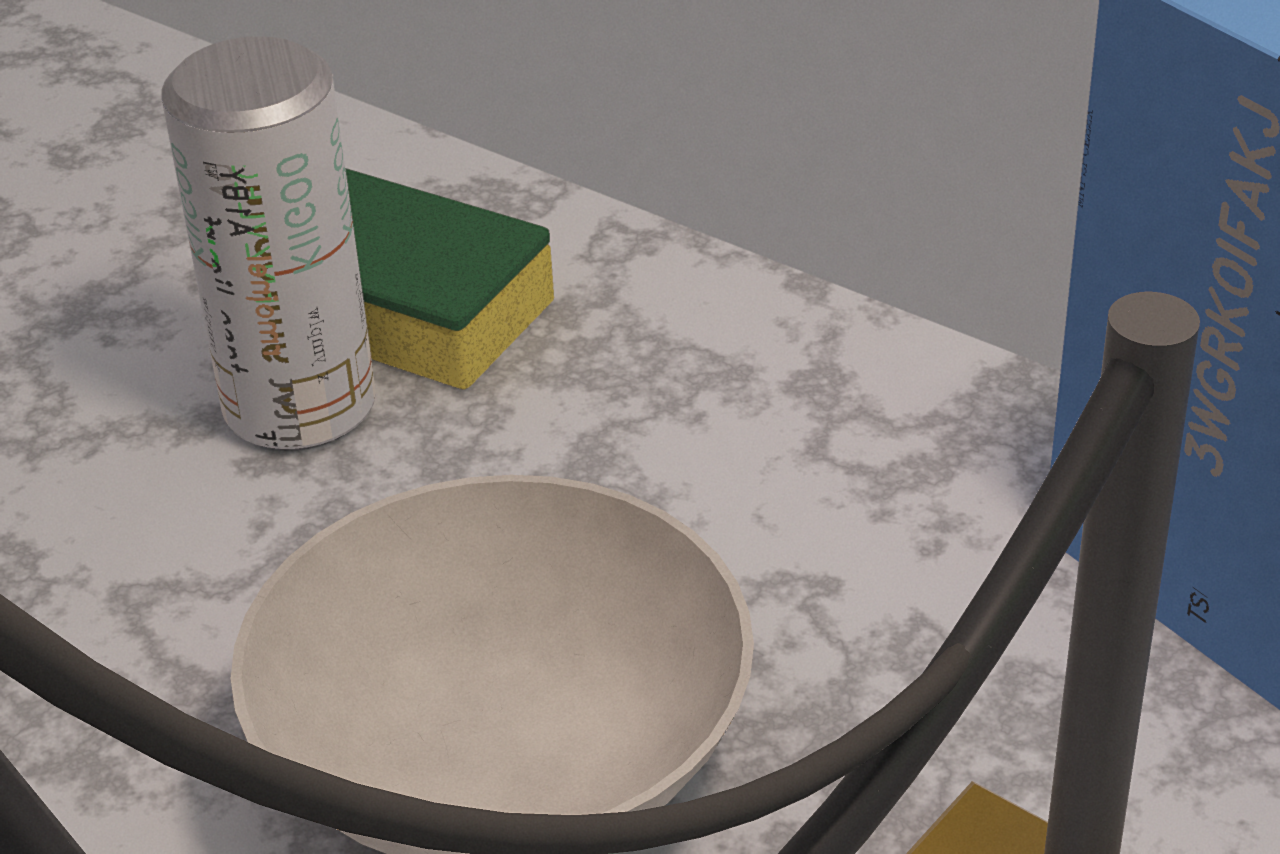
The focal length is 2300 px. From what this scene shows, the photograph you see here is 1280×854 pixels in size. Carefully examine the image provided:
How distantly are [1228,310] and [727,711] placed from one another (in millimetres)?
173

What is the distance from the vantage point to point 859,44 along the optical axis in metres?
2.220

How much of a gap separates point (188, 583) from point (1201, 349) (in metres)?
0.322

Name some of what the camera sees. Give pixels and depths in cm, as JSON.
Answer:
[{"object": "can", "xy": [271, 239], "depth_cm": 72.3}]

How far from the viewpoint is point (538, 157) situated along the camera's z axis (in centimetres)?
208.5

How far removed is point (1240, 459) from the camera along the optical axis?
2.107 feet

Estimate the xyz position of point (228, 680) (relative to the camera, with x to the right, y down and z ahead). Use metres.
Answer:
(-0.125, 0.077, 0.699)

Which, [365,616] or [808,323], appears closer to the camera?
[365,616]

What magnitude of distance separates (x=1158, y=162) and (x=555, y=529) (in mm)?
209

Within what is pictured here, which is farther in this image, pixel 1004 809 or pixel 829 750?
pixel 1004 809

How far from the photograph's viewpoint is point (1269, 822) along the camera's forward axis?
64.2cm

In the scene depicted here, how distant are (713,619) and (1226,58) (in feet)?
0.694

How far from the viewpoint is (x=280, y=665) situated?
2.164 feet

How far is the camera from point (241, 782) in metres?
0.273

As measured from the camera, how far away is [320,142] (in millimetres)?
714

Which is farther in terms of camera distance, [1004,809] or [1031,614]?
[1031,614]

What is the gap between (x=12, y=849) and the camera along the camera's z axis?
0.241 meters

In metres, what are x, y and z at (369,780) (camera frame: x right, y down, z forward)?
(-0.077, 0.101, 0.658)
